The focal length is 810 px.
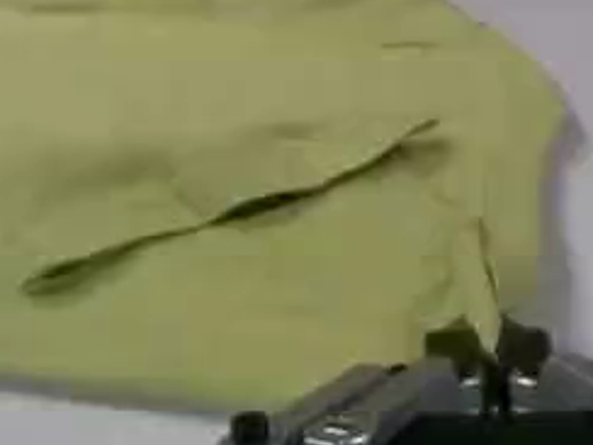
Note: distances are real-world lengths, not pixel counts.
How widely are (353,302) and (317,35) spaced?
22.3 centimetres

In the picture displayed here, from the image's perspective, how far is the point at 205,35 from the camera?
17.61 inches

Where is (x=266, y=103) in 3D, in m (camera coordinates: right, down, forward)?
(-0.013, -0.055, 0.380)

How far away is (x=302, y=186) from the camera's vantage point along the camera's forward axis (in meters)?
0.317

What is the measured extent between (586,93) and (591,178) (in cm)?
8.0

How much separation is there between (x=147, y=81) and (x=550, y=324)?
241mm

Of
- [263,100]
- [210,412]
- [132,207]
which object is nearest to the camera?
[210,412]

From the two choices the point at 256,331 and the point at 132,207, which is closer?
the point at 256,331

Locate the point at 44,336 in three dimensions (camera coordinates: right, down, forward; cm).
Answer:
(-7.3, 3.3, 26.3)

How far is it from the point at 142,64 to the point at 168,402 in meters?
0.230

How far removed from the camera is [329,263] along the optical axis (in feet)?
0.917

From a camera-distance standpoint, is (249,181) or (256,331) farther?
(249,181)

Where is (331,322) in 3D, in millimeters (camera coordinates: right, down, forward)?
(12, 31, 254)

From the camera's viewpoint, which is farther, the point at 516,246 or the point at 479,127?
the point at 479,127

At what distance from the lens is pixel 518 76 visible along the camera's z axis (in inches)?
14.90

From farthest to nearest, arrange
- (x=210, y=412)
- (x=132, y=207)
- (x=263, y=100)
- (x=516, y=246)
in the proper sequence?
1. (x=263, y=100)
2. (x=132, y=207)
3. (x=516, y=246)
4. (x=210, y=412)

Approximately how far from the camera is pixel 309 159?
0.330 meters

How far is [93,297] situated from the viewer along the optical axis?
10.89 inches

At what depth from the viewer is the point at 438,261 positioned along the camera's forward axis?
274 millimetres

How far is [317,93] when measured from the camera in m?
0.386

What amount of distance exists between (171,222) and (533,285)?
131 mm

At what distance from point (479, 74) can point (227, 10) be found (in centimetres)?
16.8

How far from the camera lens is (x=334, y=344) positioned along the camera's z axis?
24.7 centimetres
